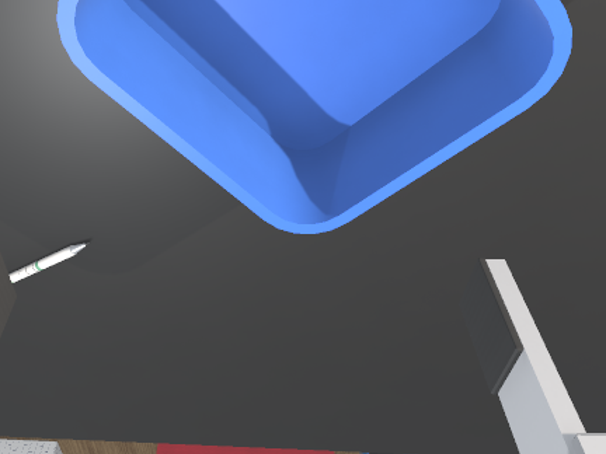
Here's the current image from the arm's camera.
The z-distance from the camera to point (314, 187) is 37.4 cm.
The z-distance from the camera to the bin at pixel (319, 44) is 35.5 cm.
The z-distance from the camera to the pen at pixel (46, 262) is 46.9 cm.
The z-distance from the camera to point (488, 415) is 66.7 cm.
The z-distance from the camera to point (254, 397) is 63.3 cm.
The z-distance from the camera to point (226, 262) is 48.8 cm.
